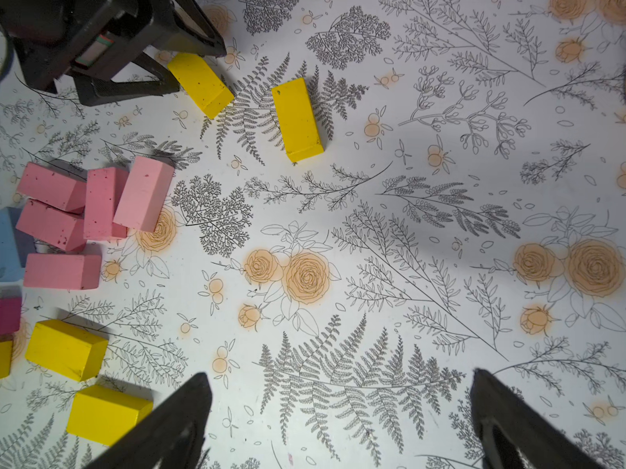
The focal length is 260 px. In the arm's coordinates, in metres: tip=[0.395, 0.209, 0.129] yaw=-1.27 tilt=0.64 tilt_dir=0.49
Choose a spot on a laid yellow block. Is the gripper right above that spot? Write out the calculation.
Laid yellow block: pixel (106, 412)
Going straight down, the gripper lands at: (359, 331)
Error right in the picture: about -0.204 m
Error up in the picture: about -0.063 m
Picture right, in the arm's axes = (cos(yaw), sin(yaw)) = (cos(-1.27), sin(-1.27)) = (0.296, -0.955)
Picture up, in the arm's axes = (-sin(yaw), cos(yaw)) = (0.955, 0.296)
Move = error right * picture right + error up * picture up = -0.204 * (0.296, -0.955) + (-0.063) * (0.955, 0.296) = (-0.121, 0.176) m
New position = tip + move = (0.395, 0.209) + (-0.121, 0.176) = (0.274, 0.385) m
Distance to move = sqrt((-0.121)^2 + 0.176^2) = 0.214 m
Lined up (within 0.02 m)? 0.214 >= 0.02, so no
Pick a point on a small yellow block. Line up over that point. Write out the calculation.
Small yellow block: pixel (296, 119)
Going straight down, the gripper lands at: (359, 331)
Error right in the picture: about -0.051 m
Error up in the picture: about 0.161 m
Picture right, in the arm's axes = (cos(yaw), sin(yaw)) = (cos(-1.27), sin(-1.27)) = (0.296, -0.955)
Picture up, in the arm's axes = (-sin(yaw), cos(yaw)) = (0.955, 0.296)
Move = error right * picture right + error up * picture up = -0.051 * (0.296, -0.955) + 0.161 * (0.955, 0.296) = (0.139, 0.096) m
New position = tip + move = (0.395, 0.209) + (0.139, 0.096) = (0.534, 0.305) m
Distance to move = sqrt(0.139^2 + 0.096^2) = 0.169 m
Already lined up (within 0.02 m)? 0.169 >= 0.02, so no
